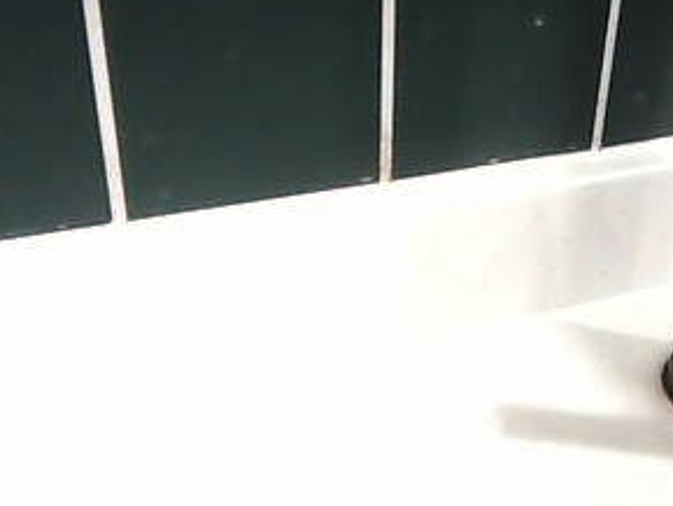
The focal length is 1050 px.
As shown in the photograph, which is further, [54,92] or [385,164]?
[385,164]

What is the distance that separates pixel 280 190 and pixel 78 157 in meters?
0.06

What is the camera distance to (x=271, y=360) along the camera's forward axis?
1.057 ft

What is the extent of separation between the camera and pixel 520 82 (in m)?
0.32

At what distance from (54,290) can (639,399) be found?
171 millimetres

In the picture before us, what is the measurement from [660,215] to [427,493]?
0.14 m

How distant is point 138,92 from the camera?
0.925 ft

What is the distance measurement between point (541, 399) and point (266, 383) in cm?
8.4

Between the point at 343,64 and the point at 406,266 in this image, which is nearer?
the point at 343,64

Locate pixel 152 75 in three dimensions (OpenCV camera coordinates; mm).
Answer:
(-45, -44, 281)

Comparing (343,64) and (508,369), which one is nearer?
(343,64)

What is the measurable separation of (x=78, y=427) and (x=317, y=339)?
71 millimetres

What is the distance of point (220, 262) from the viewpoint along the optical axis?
301 millimetres

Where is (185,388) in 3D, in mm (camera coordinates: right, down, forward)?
(-43, 39, 315)

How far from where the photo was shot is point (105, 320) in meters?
0.30

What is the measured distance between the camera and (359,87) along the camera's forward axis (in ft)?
1.00

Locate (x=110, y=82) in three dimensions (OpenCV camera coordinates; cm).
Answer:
(-5.5, -4.2, 27.9)

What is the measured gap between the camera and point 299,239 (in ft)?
1.01

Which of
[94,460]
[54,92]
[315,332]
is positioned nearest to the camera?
[54,92]

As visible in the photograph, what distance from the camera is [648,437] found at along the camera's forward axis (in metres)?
0.30

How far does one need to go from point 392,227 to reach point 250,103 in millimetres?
55

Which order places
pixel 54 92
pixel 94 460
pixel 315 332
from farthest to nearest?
pixel 315 332 → pixel 94 460 → pixel 54 92

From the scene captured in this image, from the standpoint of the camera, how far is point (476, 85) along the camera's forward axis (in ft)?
1.04
